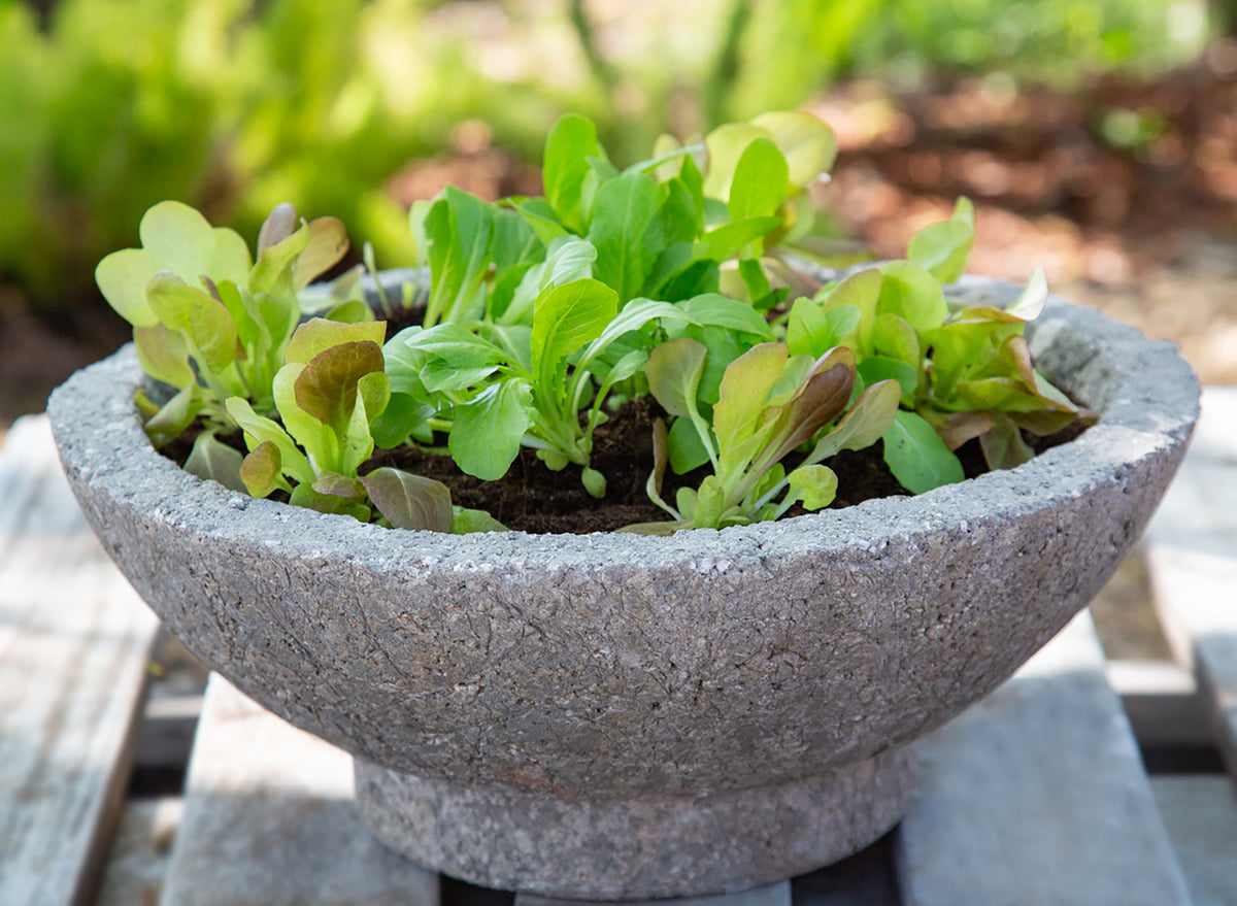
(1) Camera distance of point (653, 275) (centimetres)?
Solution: 65.8 centimetres
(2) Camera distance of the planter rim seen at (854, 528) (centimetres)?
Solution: 55.8 centimetres
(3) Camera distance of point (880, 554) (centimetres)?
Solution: 54.9 centimetres
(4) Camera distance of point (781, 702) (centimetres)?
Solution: 57.0 centimetres
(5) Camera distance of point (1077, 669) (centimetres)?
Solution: 79.5 centimetres
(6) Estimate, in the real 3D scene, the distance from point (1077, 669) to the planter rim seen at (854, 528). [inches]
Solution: 11.1 inches
